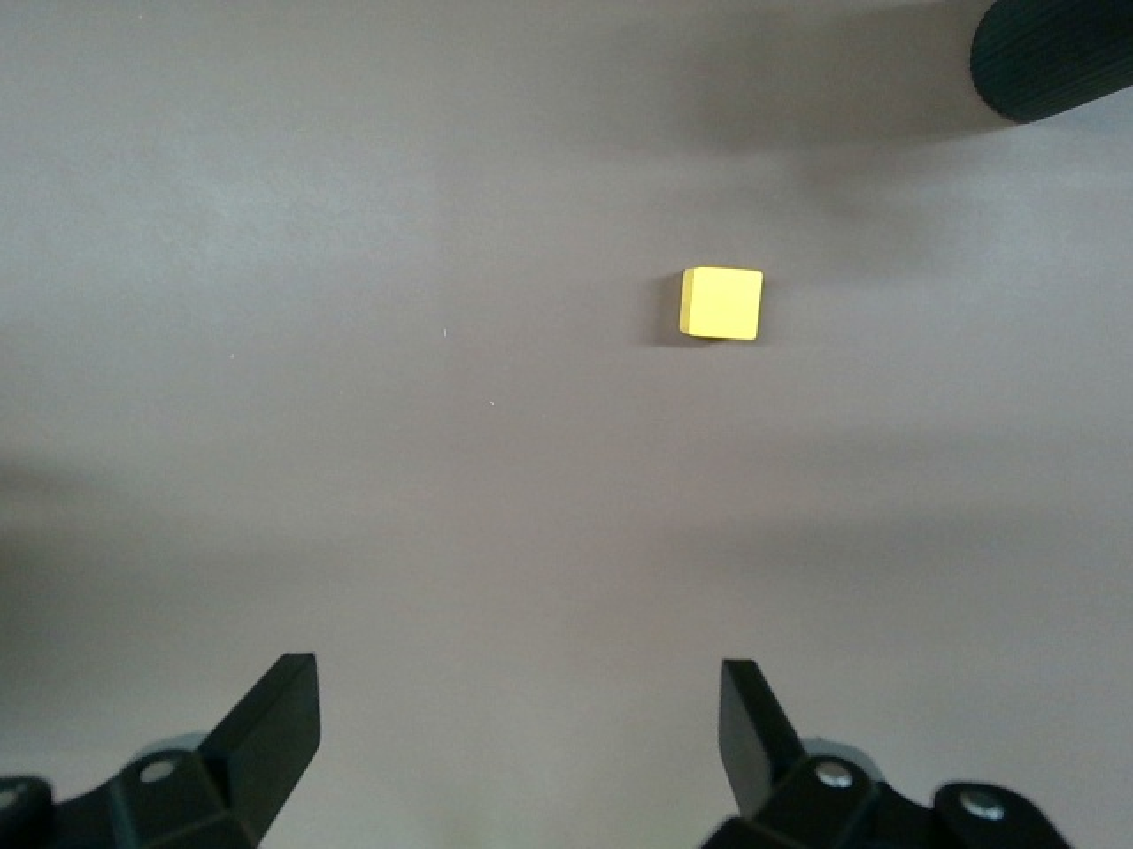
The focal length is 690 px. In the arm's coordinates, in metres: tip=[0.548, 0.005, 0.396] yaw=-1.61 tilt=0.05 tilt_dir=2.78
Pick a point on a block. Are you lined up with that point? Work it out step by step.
Block: at (721, 305)
Going straight down, the gripper lands at: (560, 422)
Gap right in the picture ≈ 0.118 m
Gap up in the picture ≈ 0.093 m
Picture right, in the arm's axes = (cos(yaw), sin(yaw)) = (cos(-1.61), sin(-1.61)) = (-0.039, -0.999)
Picture up, in the arm's axes = (-sin(yaw), cos(yaw)) = (0.999, -0.039)
Move = gap right * picture right + gap up * picture up = 0.118 * (-0.039, -0.999) + 0.093 * (0.999, -0.039) = (0.088, -0.122) m
New position = tip + move = (0.548, 0.005) + (0.088, -0.122) = (0.636, -0.117) m
Distance to move = sqrt(0.088^2 + (-0.122)^2) = 0.150 m
Lined up (within 0.02 m)? 0.150 >= 0.02, so no
